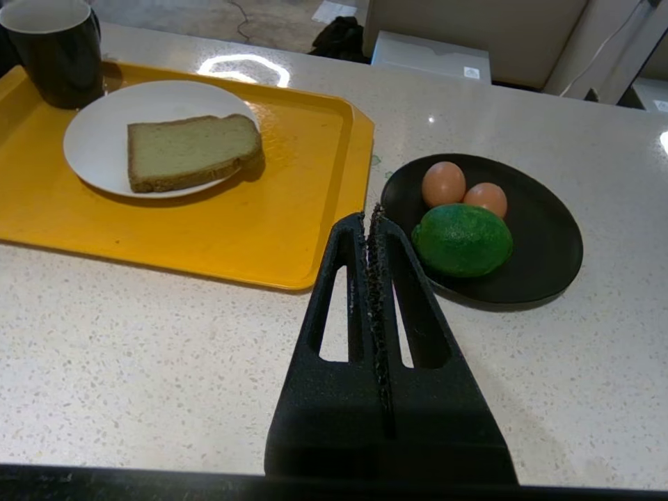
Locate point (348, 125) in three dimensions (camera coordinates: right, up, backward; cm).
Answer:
(1.7, 14.6, -52.5)

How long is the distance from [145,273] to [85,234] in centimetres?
7.4

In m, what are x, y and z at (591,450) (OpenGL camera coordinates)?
(0.192, -0.149, -0.337)

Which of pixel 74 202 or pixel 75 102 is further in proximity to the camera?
pixel 75 102

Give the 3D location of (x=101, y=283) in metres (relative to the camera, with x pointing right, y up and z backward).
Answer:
(-0.204, -0.029, -0.387)

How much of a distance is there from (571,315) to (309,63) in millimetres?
475

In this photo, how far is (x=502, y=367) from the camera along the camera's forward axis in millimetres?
373

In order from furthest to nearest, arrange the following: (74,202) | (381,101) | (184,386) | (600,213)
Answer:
(381,101)
(600,213)
(74,202)
(184,386)

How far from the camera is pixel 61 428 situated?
30.7 cm

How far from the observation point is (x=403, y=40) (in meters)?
1.972

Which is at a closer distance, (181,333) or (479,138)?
(181,333)

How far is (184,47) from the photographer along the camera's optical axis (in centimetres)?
64.3

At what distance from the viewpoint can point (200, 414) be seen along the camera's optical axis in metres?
0.324

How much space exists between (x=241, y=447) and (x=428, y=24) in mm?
2066

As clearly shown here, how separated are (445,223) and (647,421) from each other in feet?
0.723

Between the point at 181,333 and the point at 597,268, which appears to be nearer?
the point at 181,333

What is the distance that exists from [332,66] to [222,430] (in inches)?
20.36

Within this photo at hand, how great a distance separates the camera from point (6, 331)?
346 millimetres

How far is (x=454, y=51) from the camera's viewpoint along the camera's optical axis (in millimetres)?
1968

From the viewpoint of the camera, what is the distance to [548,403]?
1.172ft

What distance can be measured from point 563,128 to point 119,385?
59.3cm

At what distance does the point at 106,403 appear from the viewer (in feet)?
1.056

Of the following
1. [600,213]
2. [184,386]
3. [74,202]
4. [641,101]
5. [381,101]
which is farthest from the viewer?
[641,101]
